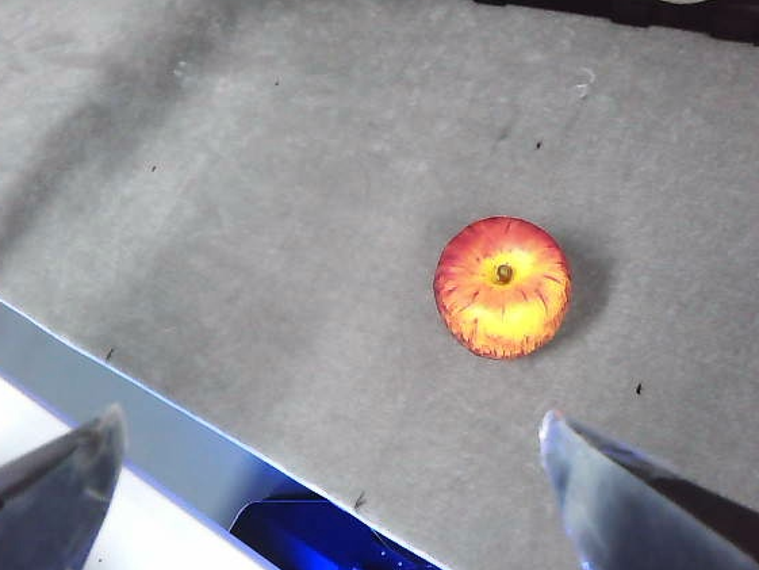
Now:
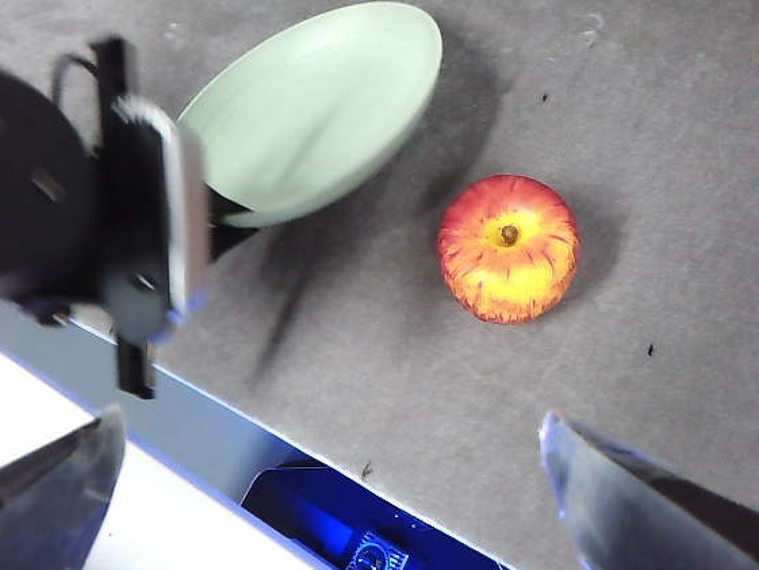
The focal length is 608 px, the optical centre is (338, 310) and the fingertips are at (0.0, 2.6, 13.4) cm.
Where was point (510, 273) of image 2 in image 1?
[505, 310]
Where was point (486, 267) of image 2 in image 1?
[482, 304]
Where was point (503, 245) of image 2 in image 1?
[499, 283]
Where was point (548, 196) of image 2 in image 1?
[541, 238]
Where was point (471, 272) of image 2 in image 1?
[467, 308]
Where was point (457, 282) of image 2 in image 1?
[454, 317]
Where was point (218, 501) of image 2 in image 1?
[210, 527]
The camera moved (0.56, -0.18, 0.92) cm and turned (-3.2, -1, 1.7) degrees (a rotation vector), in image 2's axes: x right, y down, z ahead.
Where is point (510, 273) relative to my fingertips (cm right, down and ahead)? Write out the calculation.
Same point in image 1: (505, 310)
Lens distortion: small
Without the rotation = (505, 310) rotated by (3.2, 1, -1.7) degrees = (516, 271)
Disparity in x = 516 − 510 = 6 px, too small to triangulate
Estimated depth ≈ 28.4 cm
Right of the camera = (x − centre x) × depth / focal length = (510 − 338) × 28.4 / 608 = 8.0 cm
Down from the camera = (y − centre y) × depth / focal length = (273 − 310) × 28.4 / 608 = -1.7 cm
Offset = (right, down, depth) − fingertips = (8.0, -1.7, 28.4) − (0.0, 2.6, 13.4) = (8.0, -4.3, 15.0) cm
Would the fingertips close on that exact spot? no
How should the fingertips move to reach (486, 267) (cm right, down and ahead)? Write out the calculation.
Same point in image 1: (482, 304)
Lens distortion: small
Without the rotation = (482, 304) rotated by (3.2, 1, -1.7) degrees = (493, 265)
Disparity in x = 493 − 486 = 7 px, too small to triangulate
Estimated depth ≈ 28.8 cm
Right of the camera = (x − centre x) × depth / focal length = (486 − 338) × 28.8 / 608 = 7.0 cm
Down from the camera = (y − centre y) × depth / focal length = (267 − 310) × 28.8 / 608 = -2.0 cm
Offset = (right, down, depth) − fingertips = (7.0, -2.0, 28.8) − (0.0, 2.6, 13.4) = (7.0, -4.6, 15.4) cm
Would the fingertips close on that exact spot? no
